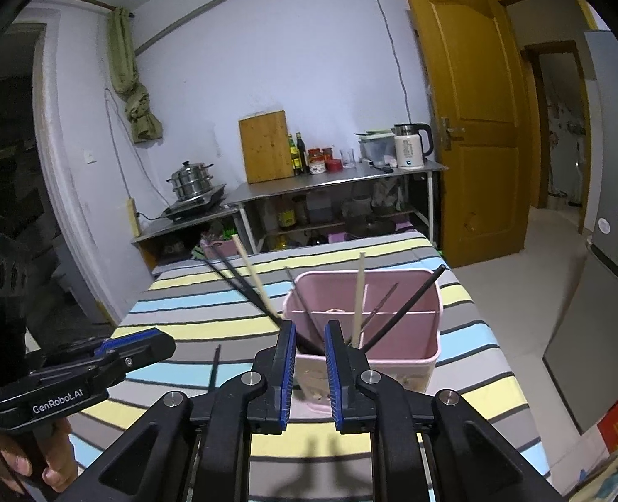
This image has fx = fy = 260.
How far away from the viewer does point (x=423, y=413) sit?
6.3 centimetres or so.

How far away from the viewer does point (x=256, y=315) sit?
45.1 centimetres or so.

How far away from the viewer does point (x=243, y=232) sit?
133.8 centimetres or so.

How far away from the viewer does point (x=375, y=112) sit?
144.9 centimetres or so.

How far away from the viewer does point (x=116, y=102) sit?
111.7 centimetres or so.

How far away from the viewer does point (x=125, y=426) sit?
24.5 centimetres or so.

